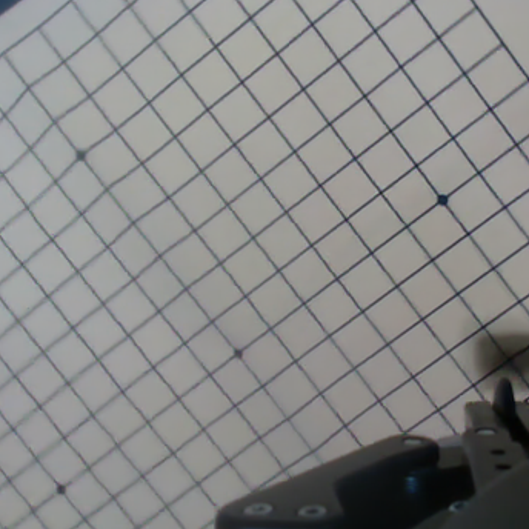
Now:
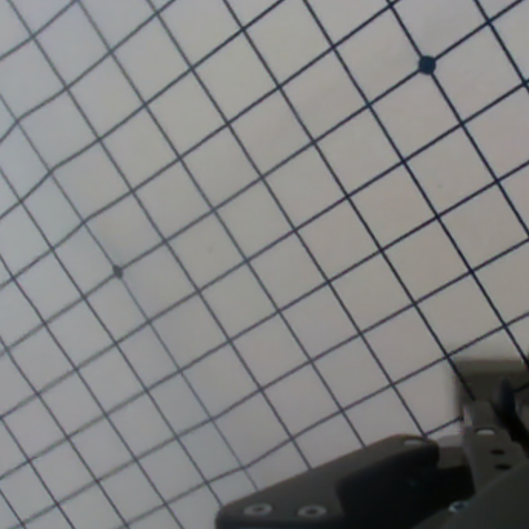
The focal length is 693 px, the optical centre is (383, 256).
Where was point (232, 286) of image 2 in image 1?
[295, 322]
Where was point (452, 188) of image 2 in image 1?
[440, 241]
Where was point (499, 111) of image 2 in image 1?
[465, 191]
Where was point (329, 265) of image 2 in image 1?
[362, 300]
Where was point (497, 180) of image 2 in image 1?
[468, 233]
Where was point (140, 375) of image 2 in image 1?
[229, 395]
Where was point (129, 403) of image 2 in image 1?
[221, 417]
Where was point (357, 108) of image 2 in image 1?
[374, 196]
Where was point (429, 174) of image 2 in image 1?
[425, 234]
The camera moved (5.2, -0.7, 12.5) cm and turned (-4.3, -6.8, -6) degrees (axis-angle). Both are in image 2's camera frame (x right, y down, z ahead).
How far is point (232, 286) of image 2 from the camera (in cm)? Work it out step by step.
Match in image 1: (295, 322)
Lens distortion: small
Corrected for the turn = (295, 322) rotated by (4.3, 6.8, 6) degrees = (374, 264)
Parallax in x = 374 - 232 = 142 px
Pixels from centre = 374 - 383 = -9 px
Depth = (focal length * move right - pixels from centre * move ahead) / parallax = (693 * 5.2 - (-9) * 12.5) / 142 = (3603.6 - (-112.5)) / 142 = 3716.1 / 142 = 26.2 cm
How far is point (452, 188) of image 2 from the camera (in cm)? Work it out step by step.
Match in image 1: (440, 241)
Lens distortion: small
Corrected for the turn = (440, 241) rotated by (4.3, 6.8, 6) degrees = (528, 199)
Parallax in x = 528 - 452 = 76 px
Pixels from centre = 528 - 383 = 145 px
Depth = (focal length * move right - pixels from centre * move ahead) / parallax = (693 * 5.2 - 145 * 12.5) / 76 = (3603.6 - 1812.5) / 76 = 1791.1 / 76 = 23.6 cm
